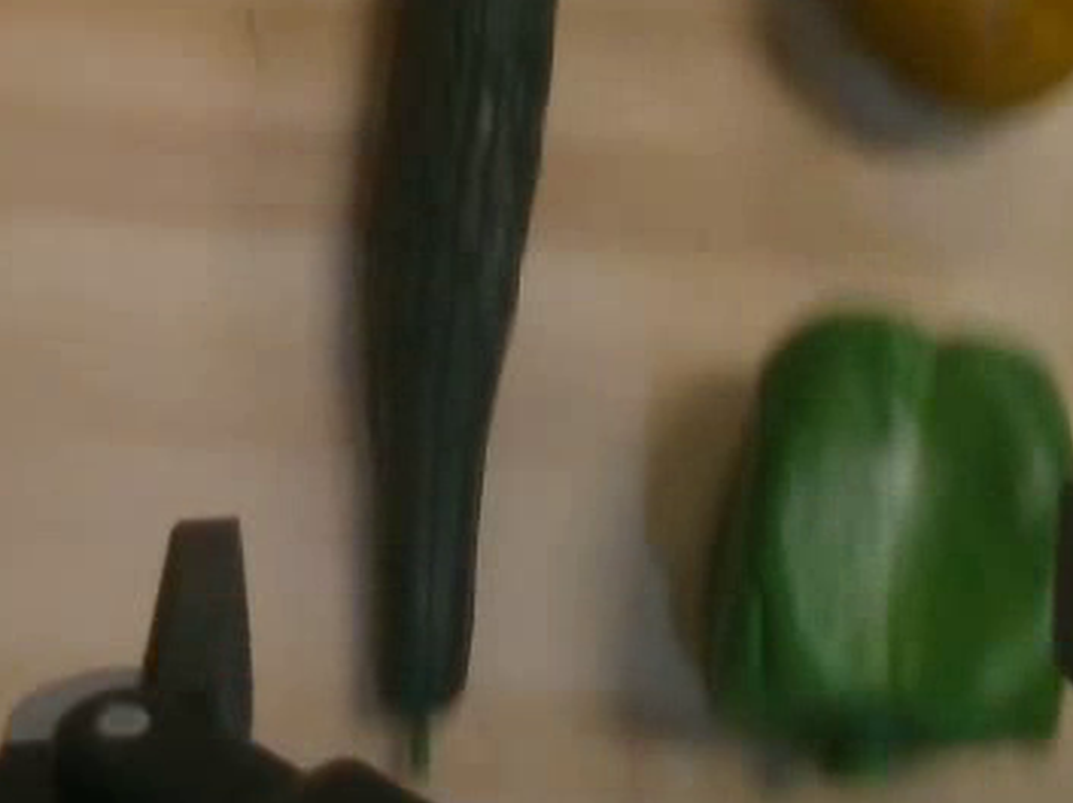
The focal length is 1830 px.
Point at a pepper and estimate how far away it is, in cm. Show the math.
Position in the image: (895, 542)
Edge pixels: (876, 775), (902, 319)
Apparent span = sqrt((902 - 876)**2 + (775 - 319)**2) = 457 px
Actual span ~ 9.3 cm
Distance from the camera = focal length * actual span / apparent span = 1830 * 9.3 / 457 = 37.2 cm
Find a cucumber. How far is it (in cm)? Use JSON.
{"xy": [478, 101], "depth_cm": 39.5}
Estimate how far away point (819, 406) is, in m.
0.37
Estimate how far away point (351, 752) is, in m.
0.39
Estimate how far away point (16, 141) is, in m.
0.42
